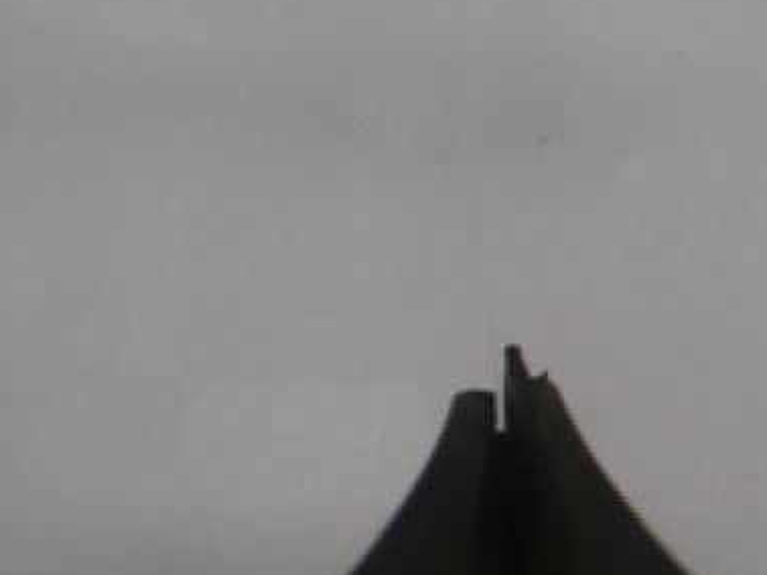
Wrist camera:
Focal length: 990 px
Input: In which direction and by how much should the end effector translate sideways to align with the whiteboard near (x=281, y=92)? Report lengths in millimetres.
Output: About 70 millimetres to the left.
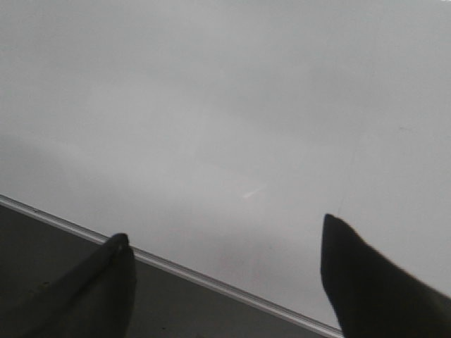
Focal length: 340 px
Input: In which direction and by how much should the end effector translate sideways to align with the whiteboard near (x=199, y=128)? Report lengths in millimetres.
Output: About 24 millimetres to the left.
